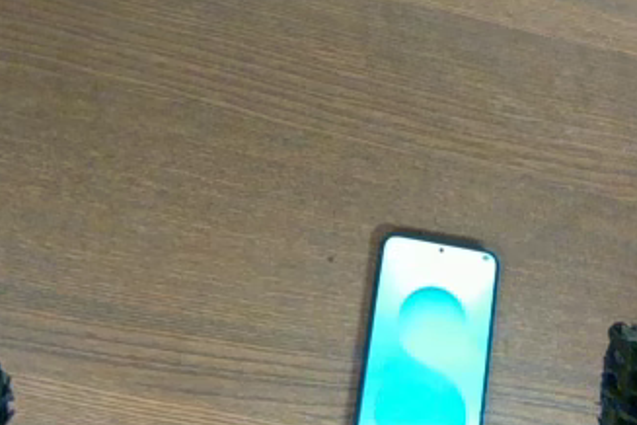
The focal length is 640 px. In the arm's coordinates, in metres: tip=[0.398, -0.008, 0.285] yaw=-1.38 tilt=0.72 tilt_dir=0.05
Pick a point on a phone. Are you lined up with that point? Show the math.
Phone: at (433, 305)
Going straight down, the gripper lands at: (244, 328)
Offset right in the image ≈ 0.114 m
Offset up in the image ≈ 0.015 m
Image right, in the arm's axes = (cos(yaw), sin(yaw)) = (cos(-1.38), sin(-1.38)) = (0.190, -0.982)
Image up, in the arm's axes = (-sin(yaw), cos(yaw)) = (0.982, 0.190)
Move = offset right * image right + offset up * image up = 0.114 * (0.190, -0.982) + 0.015 * (0.982, 0.190) = (0.036, -0.109) m
Goal = tip + move = (0.398, -0.008) + (0.036, -0.109) = (0.434, -0.117) m
Distance to move = sqrt(0.036^2 + (-0.109)^2) = 0.115 m
Lined up (within 0.02 m)? 0.115 >= 0.02, so no
